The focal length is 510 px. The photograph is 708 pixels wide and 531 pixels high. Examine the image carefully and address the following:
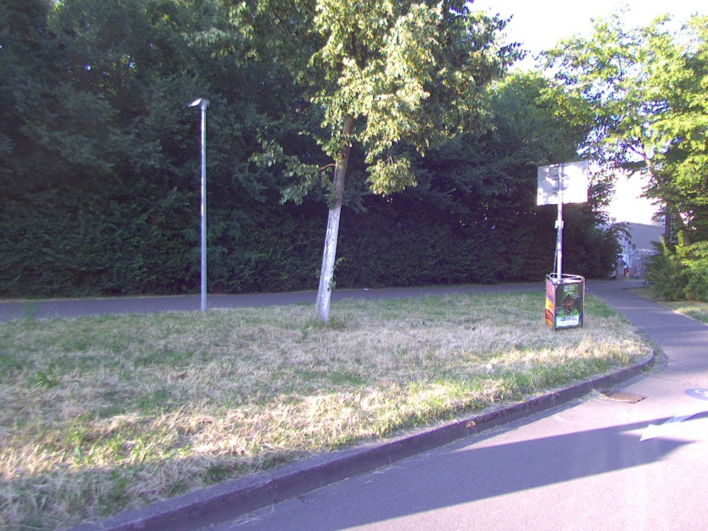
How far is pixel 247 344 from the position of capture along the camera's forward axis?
7.09 m

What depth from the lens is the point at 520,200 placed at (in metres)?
25.5

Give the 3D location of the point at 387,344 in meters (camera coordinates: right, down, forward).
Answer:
(0.51, 1.12, 7.51)

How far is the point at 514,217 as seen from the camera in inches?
957

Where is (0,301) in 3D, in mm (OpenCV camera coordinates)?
(-8618, 848, 12584)

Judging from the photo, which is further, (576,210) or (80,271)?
(576,210)

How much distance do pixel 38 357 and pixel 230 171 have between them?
36.5ft

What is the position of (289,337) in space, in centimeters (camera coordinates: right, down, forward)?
(-97, 105, 772)

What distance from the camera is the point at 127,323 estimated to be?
27.9 feet

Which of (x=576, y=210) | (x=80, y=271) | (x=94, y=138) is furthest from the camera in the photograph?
(x=576, y=210)

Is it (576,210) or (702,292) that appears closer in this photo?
(702,292)

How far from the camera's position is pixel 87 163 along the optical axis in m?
13.0

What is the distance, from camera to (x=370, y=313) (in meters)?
11.2

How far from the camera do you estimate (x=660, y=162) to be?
20020mm

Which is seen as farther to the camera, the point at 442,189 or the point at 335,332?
the point at 442,189

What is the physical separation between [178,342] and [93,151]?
344 inches

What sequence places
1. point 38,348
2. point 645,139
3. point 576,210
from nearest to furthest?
point 38,348, point 645,139, point 576,210

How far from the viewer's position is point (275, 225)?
1913 cm

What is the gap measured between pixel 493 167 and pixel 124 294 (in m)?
15.5

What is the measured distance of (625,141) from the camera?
21.3 metres

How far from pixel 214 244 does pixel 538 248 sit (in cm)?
1858

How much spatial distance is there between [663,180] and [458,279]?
989cm

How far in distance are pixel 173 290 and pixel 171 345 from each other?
10.6 m
